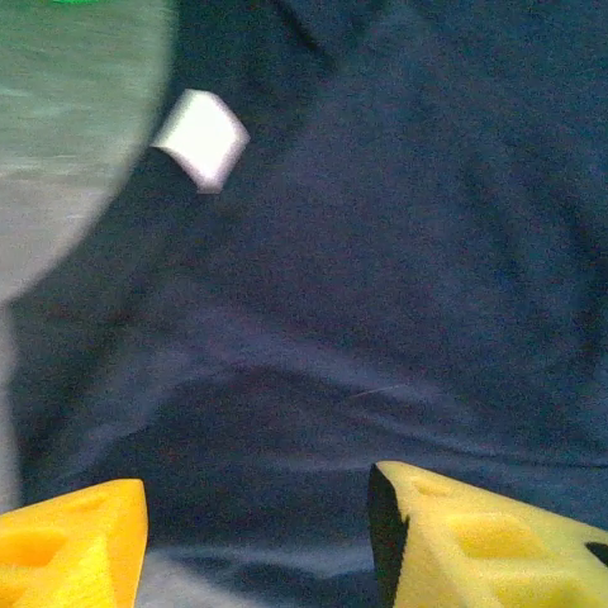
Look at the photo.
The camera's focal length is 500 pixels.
- Should a centred tool travel away from or towards the right side of the frame to grab the navy cloth at 417,281?
- Towards.
- Is there more horizontal room between the small white label at 203,136 and the right edge of the photo than between it and the left edge?
- Yes.
- To grab the small white label at 203,136, should the gripper move toward the right or left side of the image?
- Left.
- If the camera panned left, would the navy cloth at 417,281's distance from the centre of the view grow?
- Yes.
